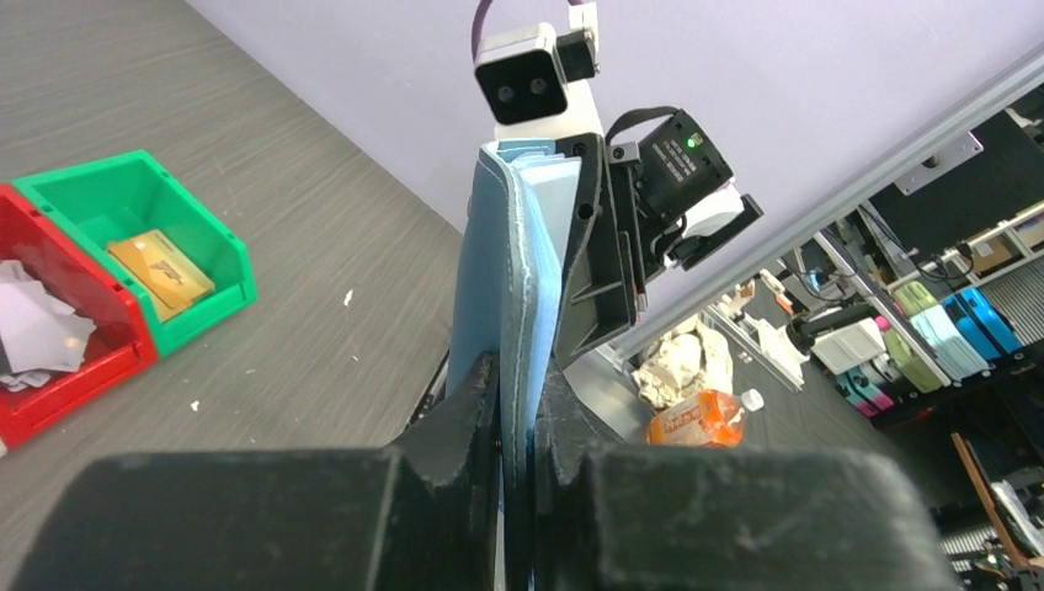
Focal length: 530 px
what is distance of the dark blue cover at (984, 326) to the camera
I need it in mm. It's 3778 millimeters away.
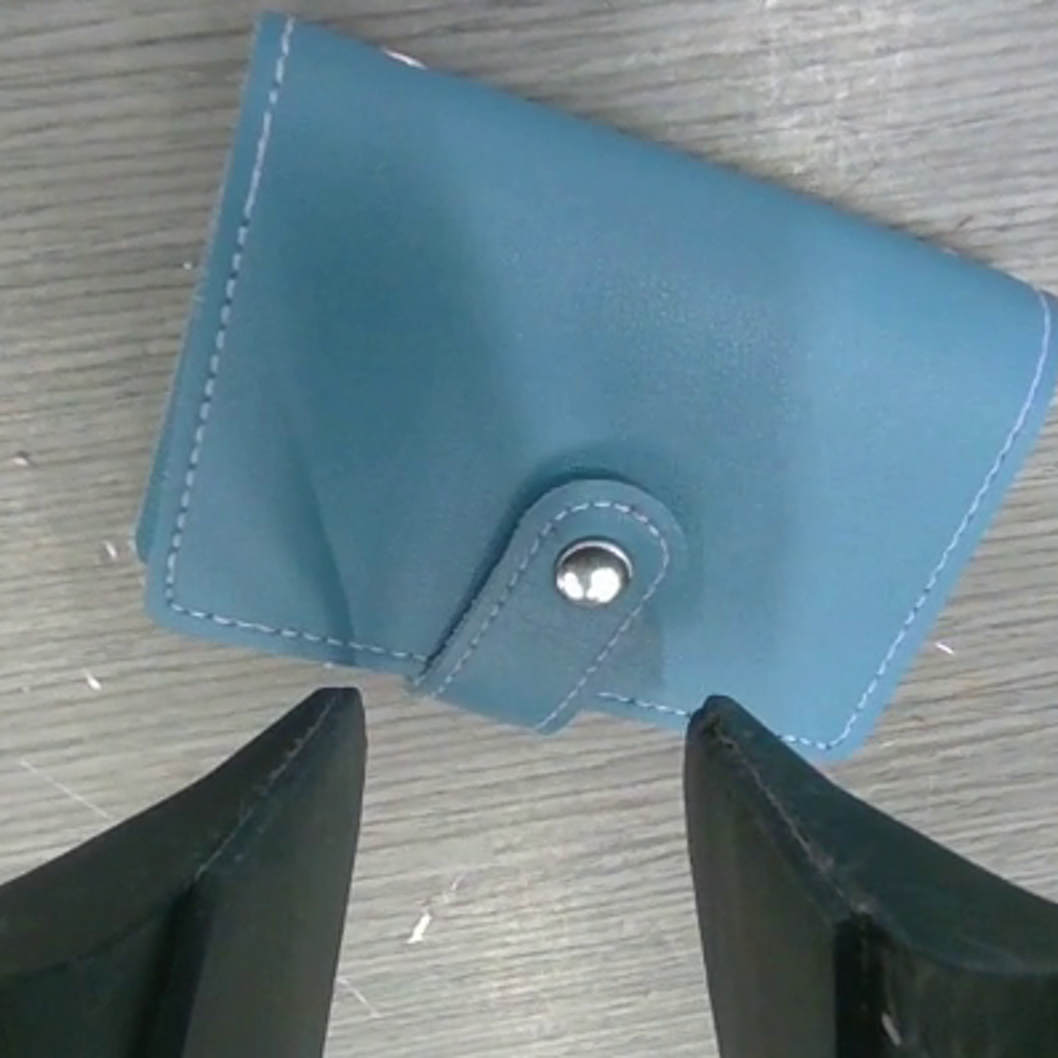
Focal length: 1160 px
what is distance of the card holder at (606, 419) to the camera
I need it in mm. It's 140 millimeters away.
